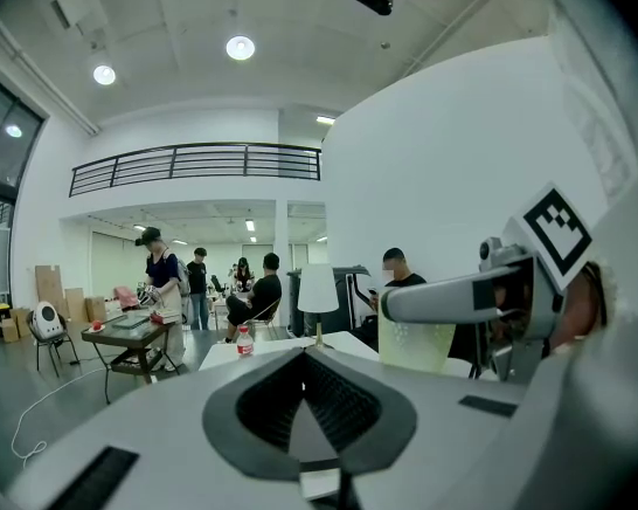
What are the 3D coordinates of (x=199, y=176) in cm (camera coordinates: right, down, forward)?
(-218.5, -149.9, 267.2)

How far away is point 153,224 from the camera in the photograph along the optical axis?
3.543 m

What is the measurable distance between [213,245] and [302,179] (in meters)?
5.096

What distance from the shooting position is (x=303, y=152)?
3.399m

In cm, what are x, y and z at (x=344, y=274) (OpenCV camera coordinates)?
(23.5, 17.9, 163.3)

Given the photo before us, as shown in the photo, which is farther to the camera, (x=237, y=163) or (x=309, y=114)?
(x=309, y=114)

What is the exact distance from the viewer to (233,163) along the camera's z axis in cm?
290.4

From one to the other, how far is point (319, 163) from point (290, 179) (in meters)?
0.797

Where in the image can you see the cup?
(417,343)

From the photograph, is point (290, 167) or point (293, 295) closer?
point (293, 295)

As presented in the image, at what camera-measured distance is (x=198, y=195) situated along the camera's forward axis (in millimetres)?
2547

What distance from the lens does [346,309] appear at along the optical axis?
160.4 cm

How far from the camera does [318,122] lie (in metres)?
4.239

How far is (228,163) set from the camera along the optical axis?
2875 millimetres

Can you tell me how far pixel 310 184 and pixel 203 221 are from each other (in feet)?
9.440

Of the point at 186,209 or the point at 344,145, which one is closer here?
the point at 344,145

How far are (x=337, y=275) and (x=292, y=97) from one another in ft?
13.148

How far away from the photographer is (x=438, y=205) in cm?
123.1
